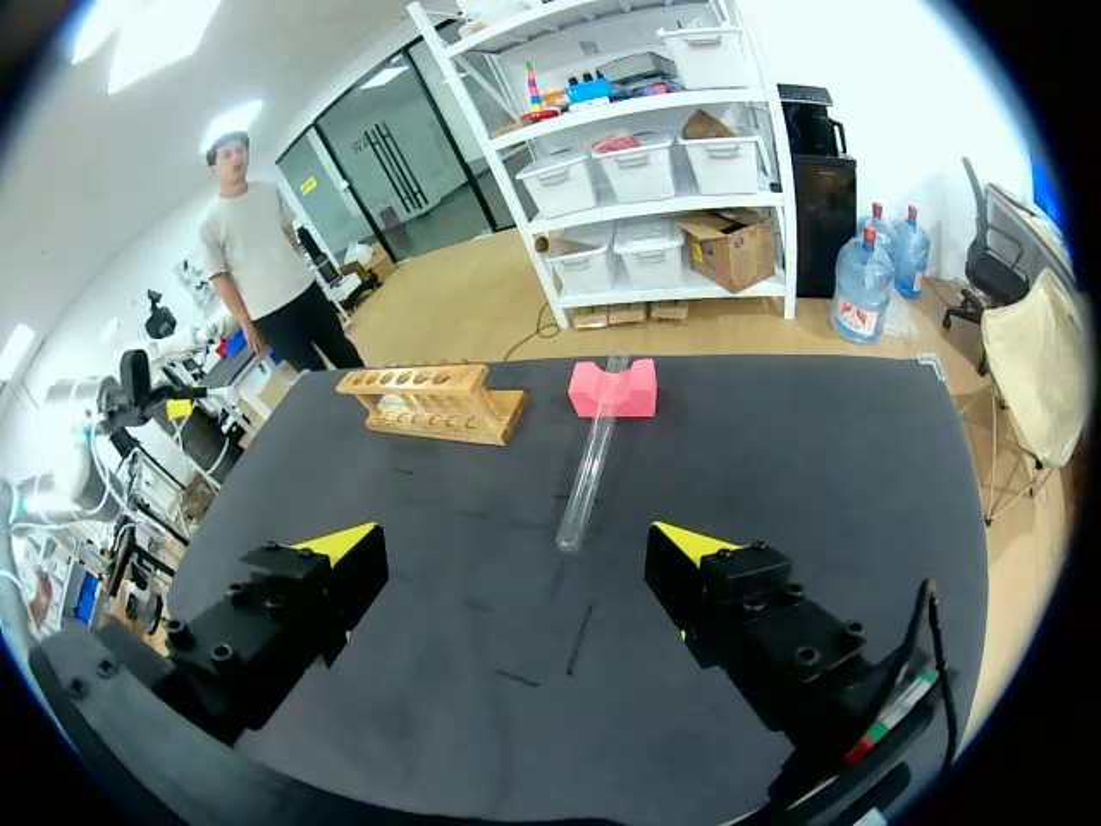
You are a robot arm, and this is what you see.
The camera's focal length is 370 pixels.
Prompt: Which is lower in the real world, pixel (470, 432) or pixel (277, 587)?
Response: pixel (470, 432)

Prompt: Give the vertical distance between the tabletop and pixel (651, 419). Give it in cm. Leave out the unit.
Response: 0.0

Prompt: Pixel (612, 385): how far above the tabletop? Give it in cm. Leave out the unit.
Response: 2.8

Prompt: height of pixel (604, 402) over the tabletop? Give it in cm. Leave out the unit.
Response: 2.4

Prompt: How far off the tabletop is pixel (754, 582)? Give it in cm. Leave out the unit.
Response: 19.0

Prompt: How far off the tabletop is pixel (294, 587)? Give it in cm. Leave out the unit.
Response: 22.8

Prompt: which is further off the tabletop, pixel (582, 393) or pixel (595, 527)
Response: pixel (582, 393)

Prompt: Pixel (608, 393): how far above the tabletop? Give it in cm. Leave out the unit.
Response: 2.7

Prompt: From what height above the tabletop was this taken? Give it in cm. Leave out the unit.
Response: 27.4

